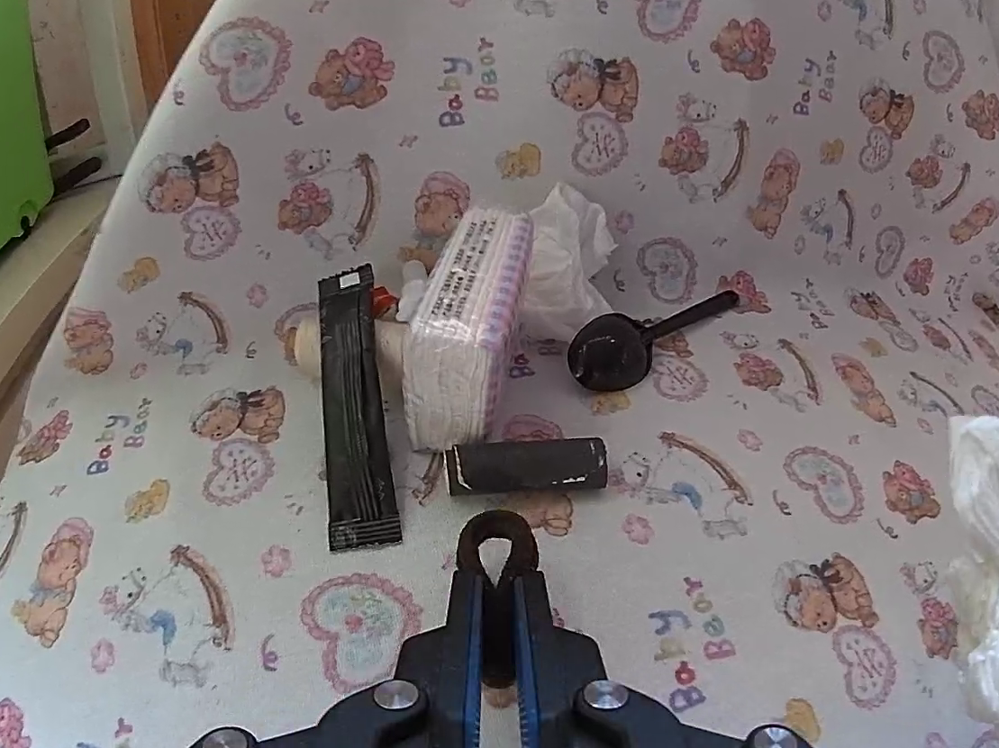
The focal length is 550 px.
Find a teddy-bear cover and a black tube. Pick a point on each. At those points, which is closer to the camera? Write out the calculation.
Teddy-bear cover: pixel (766, 114), depth ~ 19.9 cm
Black tube: pixel (528, 464), depth ~ 16.6 cm
Compare the depths: 16.6 < 19.9
Answer: black tube
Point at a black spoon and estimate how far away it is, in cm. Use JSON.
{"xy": [613, 362], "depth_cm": 20.5}
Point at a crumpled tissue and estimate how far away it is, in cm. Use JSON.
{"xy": [567, 257], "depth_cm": 20.6}
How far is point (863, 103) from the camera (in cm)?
19.3
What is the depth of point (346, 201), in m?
0.21
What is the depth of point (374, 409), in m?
0.17
